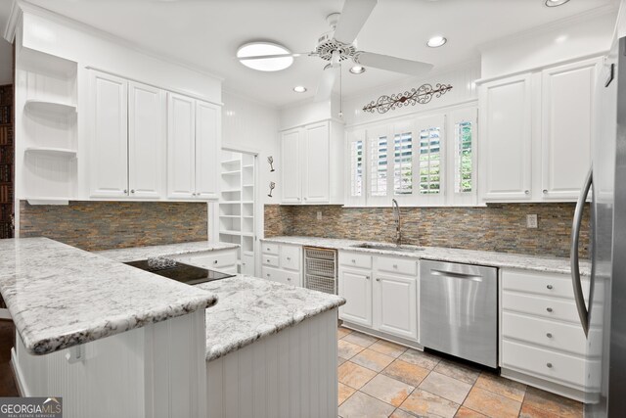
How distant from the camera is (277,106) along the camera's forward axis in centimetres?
461

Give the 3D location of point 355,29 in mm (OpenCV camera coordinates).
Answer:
(254, -1067, 1871)

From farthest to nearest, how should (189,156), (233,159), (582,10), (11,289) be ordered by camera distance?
(233,159)
(189,156)
(582,10)
(11,289)

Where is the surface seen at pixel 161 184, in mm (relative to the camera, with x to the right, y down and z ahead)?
(-1486, -240, 3086)

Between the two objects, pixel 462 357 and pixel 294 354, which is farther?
pixel 462 357

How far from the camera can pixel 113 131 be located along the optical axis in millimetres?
2738

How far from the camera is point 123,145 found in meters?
2.80

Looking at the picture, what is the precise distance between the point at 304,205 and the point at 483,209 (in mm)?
2312

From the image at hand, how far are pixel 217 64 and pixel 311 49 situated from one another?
3.38ft

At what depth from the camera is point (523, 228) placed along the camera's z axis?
2.90 meters

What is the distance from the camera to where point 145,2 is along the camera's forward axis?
225 cm

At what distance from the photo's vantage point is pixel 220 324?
1.10 m

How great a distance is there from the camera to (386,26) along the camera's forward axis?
253 cm

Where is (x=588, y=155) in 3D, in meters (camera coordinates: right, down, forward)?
(2.08, -0.41, 2.37)

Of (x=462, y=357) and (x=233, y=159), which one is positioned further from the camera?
(x=233, y=159)

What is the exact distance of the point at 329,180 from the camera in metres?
4.06

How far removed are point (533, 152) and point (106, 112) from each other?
11.9 ft

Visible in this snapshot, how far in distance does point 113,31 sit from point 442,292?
3.60 metres

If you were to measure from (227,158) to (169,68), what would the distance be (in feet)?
8.29

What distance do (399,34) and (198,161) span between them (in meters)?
2.30

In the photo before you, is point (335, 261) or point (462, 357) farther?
point (335, 261)

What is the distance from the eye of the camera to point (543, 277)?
2293 millimetres

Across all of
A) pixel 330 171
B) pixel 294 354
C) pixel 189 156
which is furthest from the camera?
pixel 330 171
